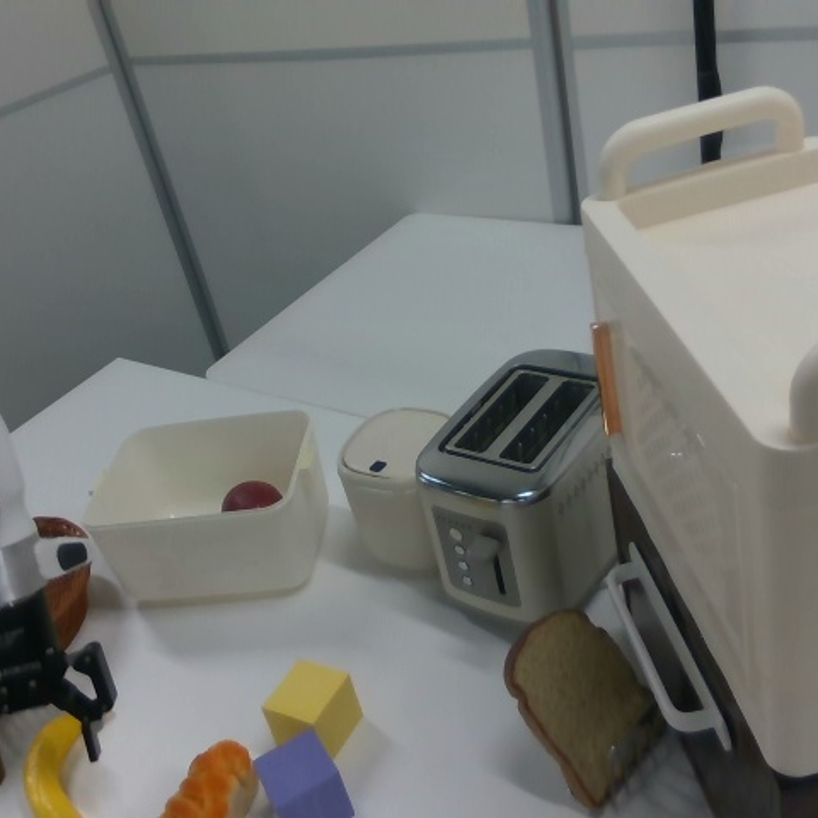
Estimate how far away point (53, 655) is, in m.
0.925
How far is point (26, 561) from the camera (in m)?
0.896
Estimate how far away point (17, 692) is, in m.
0.924
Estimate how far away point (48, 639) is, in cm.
91.8
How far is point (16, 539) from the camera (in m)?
0.890
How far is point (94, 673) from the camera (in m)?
0.928
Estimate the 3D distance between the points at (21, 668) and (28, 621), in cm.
5.3
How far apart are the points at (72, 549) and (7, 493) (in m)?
0.089
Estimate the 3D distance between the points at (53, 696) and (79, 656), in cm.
3.9
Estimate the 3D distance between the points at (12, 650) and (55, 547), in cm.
9.4
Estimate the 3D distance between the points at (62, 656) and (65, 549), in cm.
9.8
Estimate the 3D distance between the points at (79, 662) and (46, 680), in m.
0.032
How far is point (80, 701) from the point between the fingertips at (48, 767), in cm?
6.7
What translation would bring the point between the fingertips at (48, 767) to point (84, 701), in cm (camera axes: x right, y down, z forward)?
3.2, -6.0, 0.2
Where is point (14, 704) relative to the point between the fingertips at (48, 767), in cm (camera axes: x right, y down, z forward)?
-2.3, -6.5, -2.4
